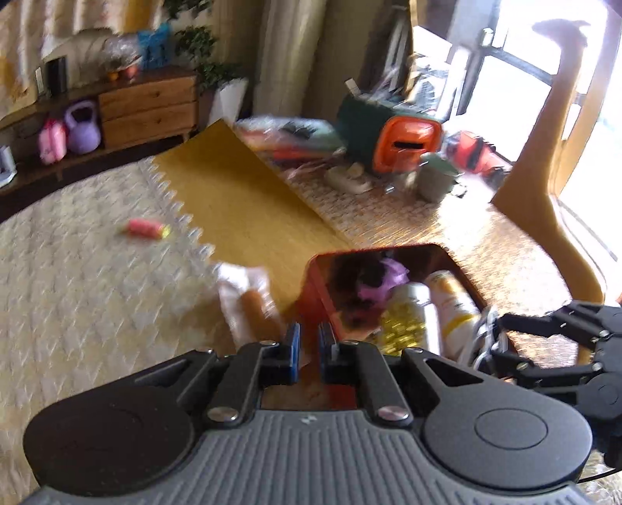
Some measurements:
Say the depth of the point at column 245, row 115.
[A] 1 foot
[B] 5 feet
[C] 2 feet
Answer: [B]
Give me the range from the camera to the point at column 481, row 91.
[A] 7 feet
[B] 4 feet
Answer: [A]
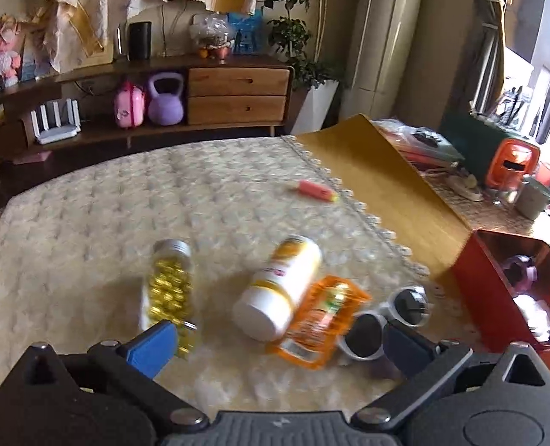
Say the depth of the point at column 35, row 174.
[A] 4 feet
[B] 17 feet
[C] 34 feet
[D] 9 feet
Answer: [A]
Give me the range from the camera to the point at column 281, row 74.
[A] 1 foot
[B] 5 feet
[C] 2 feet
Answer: [B]
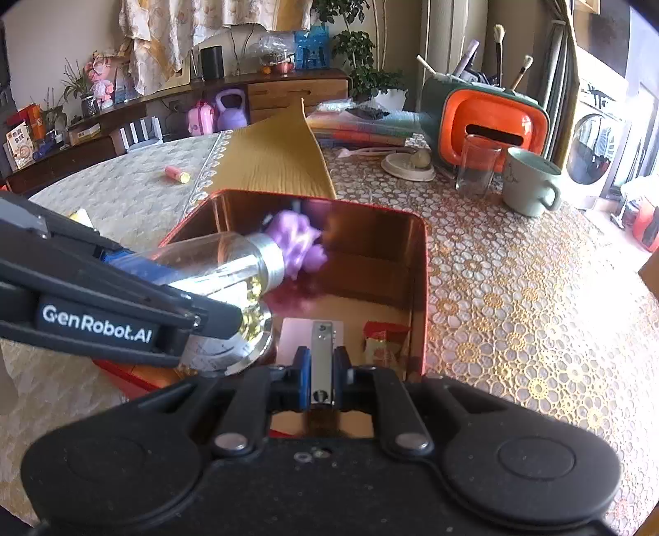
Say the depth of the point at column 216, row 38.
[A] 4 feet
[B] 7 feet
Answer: [A]
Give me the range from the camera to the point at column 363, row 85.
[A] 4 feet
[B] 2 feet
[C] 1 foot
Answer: [A]
